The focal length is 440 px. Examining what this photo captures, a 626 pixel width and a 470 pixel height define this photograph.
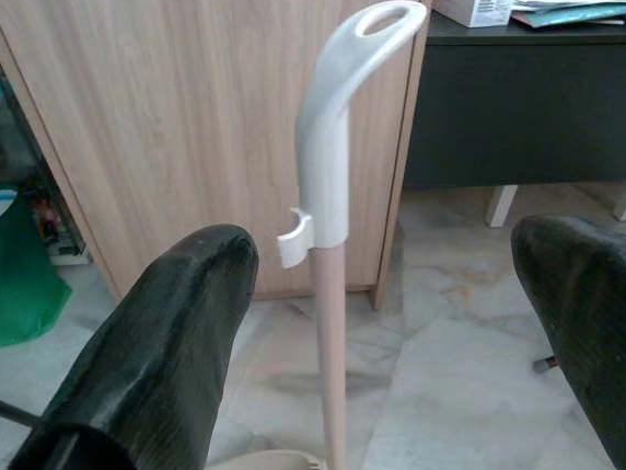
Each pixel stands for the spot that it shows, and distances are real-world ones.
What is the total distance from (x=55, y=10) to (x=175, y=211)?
1.145 ft

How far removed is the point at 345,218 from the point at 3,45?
0.613m

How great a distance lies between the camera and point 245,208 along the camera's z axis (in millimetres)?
808

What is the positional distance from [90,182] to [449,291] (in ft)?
2.692

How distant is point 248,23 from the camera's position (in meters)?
0.600

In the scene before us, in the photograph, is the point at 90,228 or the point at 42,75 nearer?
the point at 42,75

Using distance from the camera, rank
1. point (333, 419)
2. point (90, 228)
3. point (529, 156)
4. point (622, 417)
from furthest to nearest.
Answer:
point (529, 156), point (90, 228), point (333, 419), point (622, 417)

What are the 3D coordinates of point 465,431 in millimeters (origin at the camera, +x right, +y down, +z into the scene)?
(287, 370, 828)

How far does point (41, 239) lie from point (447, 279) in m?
0.969

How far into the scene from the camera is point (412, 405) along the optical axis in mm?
863

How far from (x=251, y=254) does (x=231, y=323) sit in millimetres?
18

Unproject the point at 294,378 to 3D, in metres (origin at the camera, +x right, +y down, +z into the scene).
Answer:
(-0.037, 0.295, 0.907)

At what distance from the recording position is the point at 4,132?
92.7 cm

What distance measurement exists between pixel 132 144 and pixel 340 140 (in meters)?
0.603

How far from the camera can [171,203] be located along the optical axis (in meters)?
0.785

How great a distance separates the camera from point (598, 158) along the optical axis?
1.002 meters

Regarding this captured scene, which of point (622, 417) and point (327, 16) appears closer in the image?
point (622, 417)

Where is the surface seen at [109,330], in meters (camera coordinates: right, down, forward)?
(-0.029, 0.014, 0.063)

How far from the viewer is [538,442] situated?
2.673ft

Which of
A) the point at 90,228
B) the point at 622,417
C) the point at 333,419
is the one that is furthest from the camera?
the point at 90,228

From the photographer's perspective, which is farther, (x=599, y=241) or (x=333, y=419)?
(x=333, y=419)

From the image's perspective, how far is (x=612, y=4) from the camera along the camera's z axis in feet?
2.878

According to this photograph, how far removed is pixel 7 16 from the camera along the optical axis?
567 millimetres
